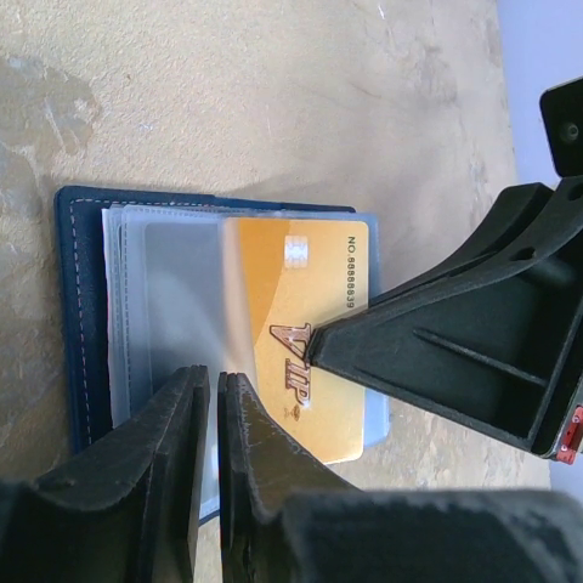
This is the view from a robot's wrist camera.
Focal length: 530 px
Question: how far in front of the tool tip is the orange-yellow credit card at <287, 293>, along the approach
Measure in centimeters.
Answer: 3.7 centimeters

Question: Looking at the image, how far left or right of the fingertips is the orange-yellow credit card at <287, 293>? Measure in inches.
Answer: 0.9 inches to the right

